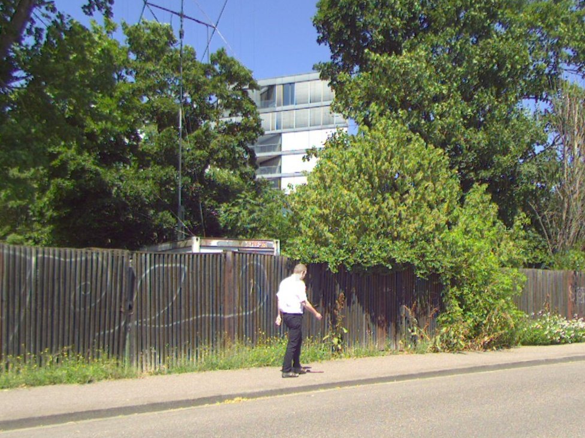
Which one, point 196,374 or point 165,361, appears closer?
point 196,374

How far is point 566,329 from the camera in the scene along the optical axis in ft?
52.5

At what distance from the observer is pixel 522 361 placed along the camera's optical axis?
12.1m

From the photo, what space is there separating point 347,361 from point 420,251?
4.25 m

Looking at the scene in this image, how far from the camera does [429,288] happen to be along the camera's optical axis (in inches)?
567

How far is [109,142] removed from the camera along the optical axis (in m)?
30.1

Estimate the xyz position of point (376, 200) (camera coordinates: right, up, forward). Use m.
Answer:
(2.27, 0.47, 16.10)

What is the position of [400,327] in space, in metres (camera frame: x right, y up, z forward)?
(2.50, -2.43, 13.51)

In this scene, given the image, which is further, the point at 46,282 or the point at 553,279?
the point at 553,279

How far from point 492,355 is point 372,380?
393 centimetres

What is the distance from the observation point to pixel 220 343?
1073 centimetres

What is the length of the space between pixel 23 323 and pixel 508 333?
11590mm

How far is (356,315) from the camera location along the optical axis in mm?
12942

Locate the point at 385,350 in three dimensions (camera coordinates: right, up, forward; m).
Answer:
(2.02, -2.75, 12.62)

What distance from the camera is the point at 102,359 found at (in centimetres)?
941

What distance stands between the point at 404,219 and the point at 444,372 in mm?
6421

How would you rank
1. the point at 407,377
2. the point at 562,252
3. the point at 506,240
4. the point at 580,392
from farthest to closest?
1. the point at 562,252
2. the point at 506,240
3. the point at 407,377
4. the point at 580,392

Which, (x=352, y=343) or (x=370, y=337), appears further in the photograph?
(x=370, y=337)

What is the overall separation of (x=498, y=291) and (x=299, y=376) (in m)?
7.61

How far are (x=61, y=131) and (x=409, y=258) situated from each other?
10157 millimetres

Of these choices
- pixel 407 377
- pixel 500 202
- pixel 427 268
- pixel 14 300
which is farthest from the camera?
pixel 500 202

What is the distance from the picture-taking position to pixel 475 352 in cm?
1258

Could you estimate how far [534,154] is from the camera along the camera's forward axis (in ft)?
69.6
